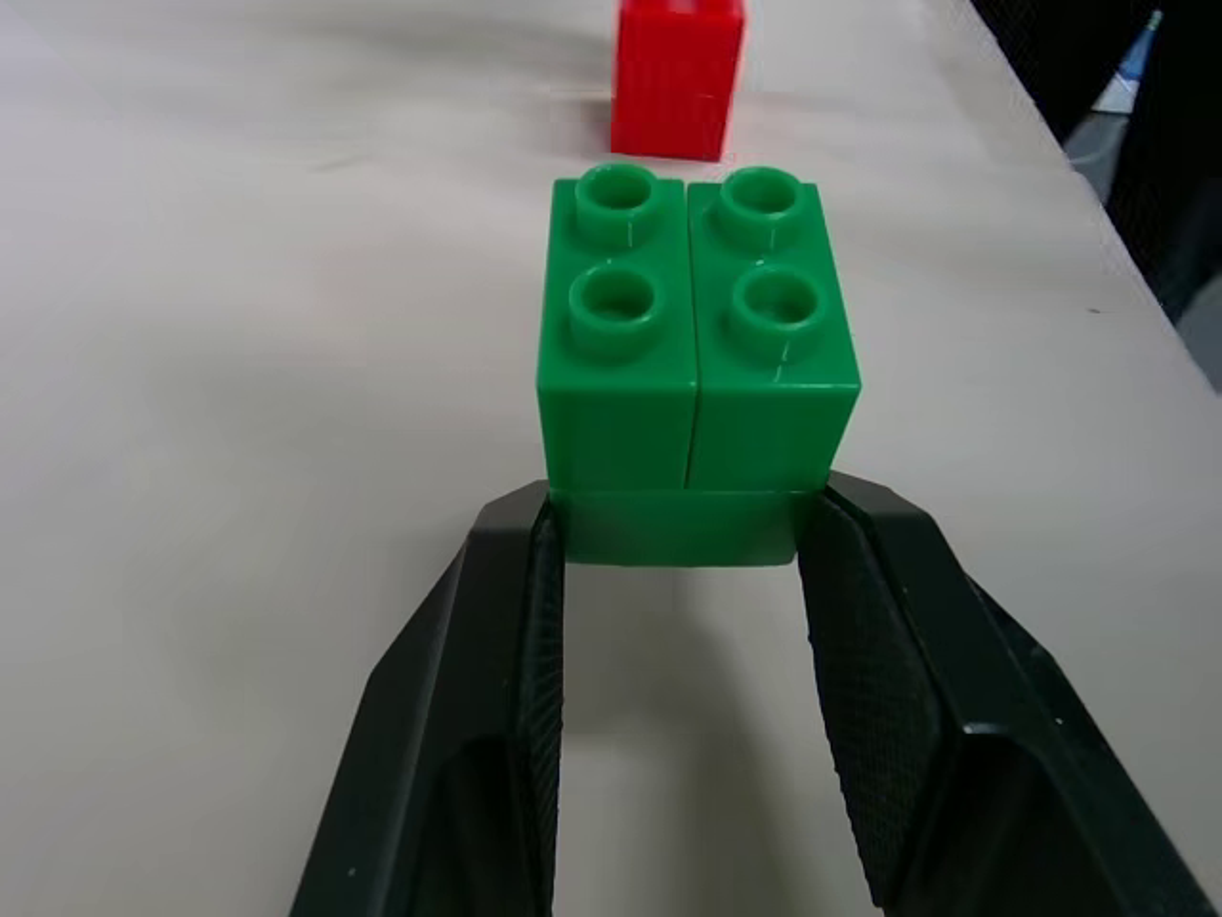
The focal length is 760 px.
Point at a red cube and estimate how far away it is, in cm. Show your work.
Position in the image: (678, 75)
Opposite edges: (613, 73), (735, 82)
Span in pixels = √((735 - 613)² + (82 - 73)²) = 122 px
Actual span ≈ 3.0 cm
Depth = focal length × actual span / span in pixels = 760 × 3.0 / 122 = 18.7 cm
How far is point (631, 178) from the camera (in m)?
0.090
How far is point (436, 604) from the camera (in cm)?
7.3
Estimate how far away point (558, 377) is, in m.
0.079
